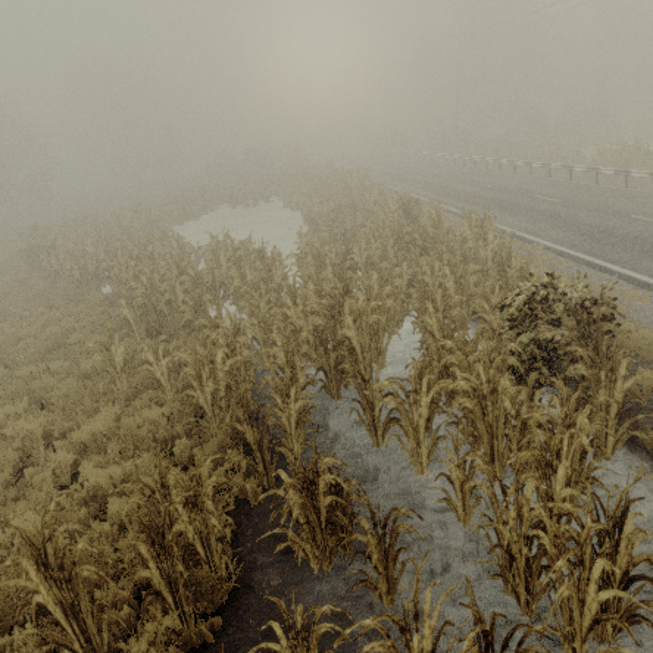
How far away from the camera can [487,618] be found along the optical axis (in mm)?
4923

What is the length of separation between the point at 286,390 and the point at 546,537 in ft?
13.1

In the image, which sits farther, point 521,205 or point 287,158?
point 287,158

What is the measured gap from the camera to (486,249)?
11.1 m

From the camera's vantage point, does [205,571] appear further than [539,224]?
No

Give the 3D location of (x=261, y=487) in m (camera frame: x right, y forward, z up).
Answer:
(-0.83, 6.90, -2.13)

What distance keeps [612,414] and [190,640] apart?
5449mm

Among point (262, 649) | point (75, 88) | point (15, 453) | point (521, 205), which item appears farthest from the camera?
point (75, 88)

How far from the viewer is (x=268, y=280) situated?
1261cm

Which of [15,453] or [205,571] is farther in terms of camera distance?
[15,453]

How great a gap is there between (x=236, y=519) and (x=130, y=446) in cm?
259

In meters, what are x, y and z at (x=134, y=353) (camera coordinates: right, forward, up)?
(-4.34, 11.71, -0.52)

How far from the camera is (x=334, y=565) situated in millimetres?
5857

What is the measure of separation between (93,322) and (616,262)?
1426cm

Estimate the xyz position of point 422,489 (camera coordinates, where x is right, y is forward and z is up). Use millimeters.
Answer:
(1362, 6617, -2167)

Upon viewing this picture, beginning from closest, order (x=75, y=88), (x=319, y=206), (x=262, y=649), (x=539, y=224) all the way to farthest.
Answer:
(x=262, y=649) < (x=539, y=224) < (x=319, y=206) < (x=75, y=88)

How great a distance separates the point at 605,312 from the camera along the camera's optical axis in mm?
6185

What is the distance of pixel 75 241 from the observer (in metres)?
23.0

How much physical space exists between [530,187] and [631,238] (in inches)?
416

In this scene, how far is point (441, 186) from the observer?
26857mm
